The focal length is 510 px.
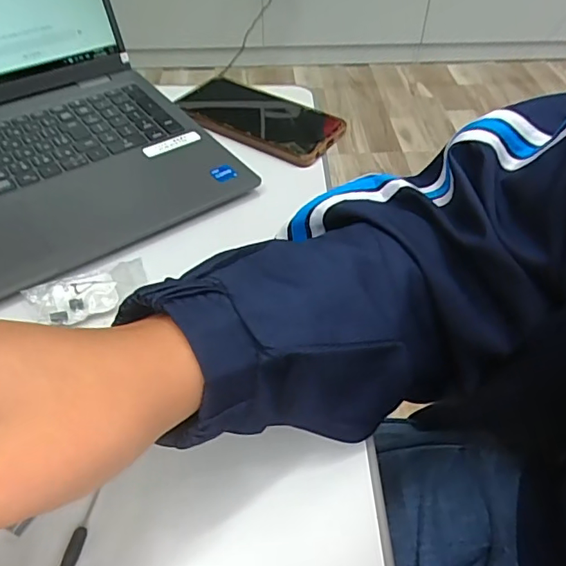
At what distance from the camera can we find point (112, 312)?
0.328 metres

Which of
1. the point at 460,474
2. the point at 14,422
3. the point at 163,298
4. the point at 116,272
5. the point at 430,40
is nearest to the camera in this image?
the point at 14,422

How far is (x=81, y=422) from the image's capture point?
0.152 m

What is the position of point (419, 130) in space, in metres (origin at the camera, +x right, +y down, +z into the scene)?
(0.436, -0.487, 1.635)

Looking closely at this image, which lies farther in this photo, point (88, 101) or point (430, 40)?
point (430, 40)

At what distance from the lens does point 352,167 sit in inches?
59.12

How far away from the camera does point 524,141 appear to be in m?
0.307

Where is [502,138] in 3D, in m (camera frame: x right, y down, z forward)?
(0.129, -0.085, 0.301)

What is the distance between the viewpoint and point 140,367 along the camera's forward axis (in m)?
0.170

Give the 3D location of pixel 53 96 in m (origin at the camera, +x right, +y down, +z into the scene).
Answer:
(-0.216, -0.176, 0.484)

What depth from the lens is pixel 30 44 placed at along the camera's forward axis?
1.565 feet

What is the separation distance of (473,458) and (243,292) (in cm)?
31.6

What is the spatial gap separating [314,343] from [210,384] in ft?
0.157

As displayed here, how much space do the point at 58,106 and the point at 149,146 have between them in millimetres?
118

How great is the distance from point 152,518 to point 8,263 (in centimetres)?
20.2

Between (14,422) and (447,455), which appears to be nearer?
(14,422)

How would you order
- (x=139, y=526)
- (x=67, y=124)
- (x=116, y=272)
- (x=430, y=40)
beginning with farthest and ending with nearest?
1. (x=430, y=40)
2. (x=67, y=124)
3. (x=116, y=272)
4. (x=139, y=526)

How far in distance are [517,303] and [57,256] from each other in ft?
0.953

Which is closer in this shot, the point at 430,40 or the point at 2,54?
the point at 2,54

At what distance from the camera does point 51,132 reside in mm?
448

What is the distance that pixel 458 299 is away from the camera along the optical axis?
0.286 m

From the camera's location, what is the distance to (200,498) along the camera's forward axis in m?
0.249

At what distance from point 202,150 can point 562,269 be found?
0.998 feet
